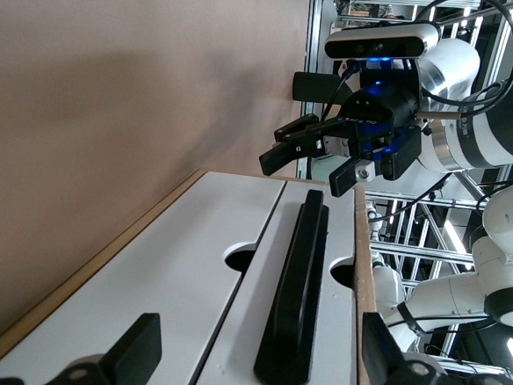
For the TCP to aim directly at the handle seen at column 297, row 302, the required in-plane correction is 18 millimetres right and 1 millimetre up.
